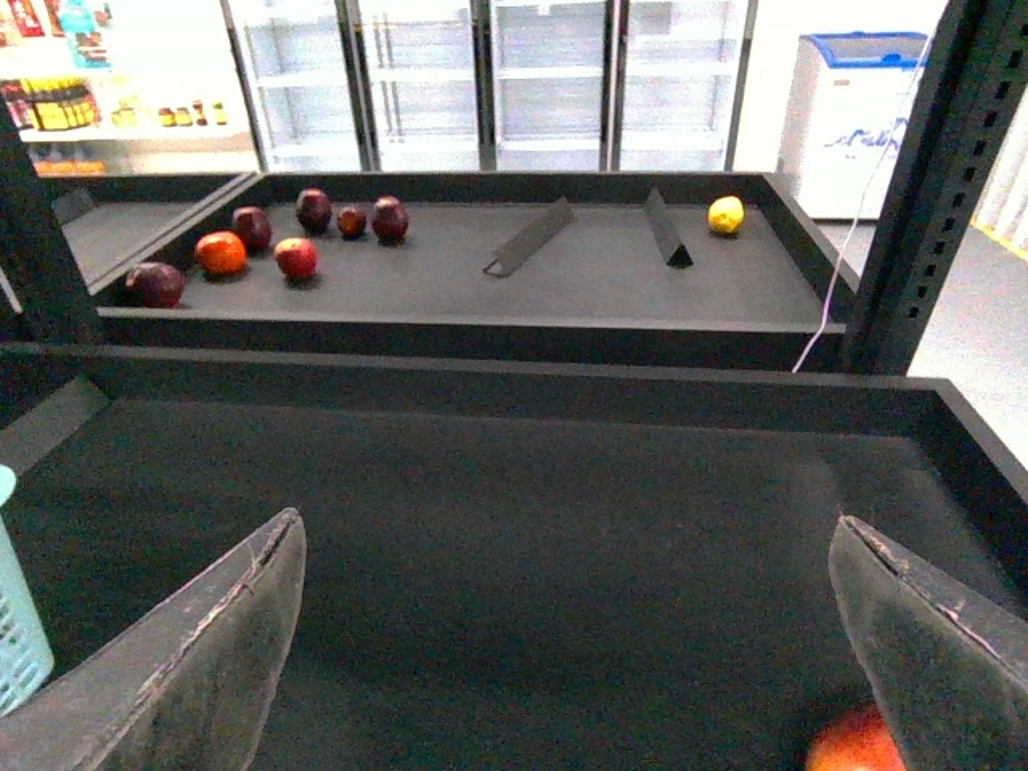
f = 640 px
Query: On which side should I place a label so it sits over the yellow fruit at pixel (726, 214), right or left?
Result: Right.
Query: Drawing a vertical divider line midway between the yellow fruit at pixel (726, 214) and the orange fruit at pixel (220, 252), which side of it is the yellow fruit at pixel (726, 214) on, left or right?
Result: Right.
